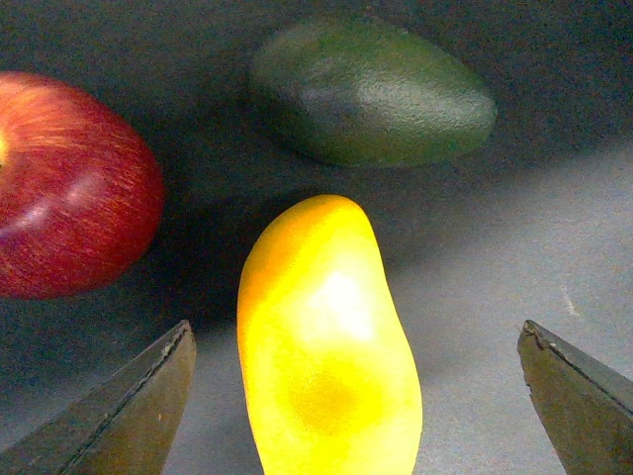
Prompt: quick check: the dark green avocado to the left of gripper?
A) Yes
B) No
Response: B)

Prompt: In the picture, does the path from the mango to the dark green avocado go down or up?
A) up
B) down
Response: A)

